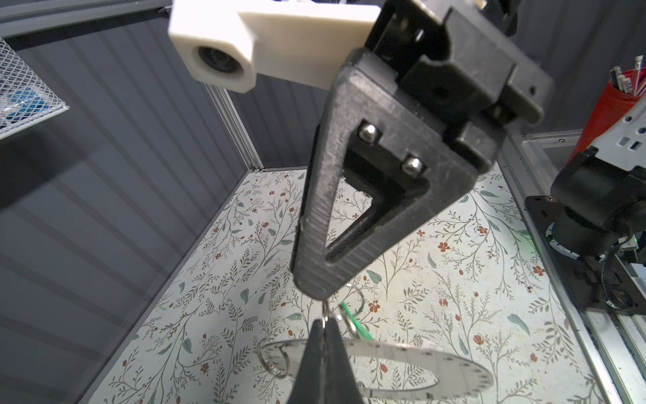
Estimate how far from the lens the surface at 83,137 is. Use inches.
16.0
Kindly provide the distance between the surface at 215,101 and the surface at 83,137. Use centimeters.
34.1
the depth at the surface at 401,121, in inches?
3.4
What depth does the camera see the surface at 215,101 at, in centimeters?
67.9
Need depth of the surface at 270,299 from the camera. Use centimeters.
42.4
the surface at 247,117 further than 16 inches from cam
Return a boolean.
True
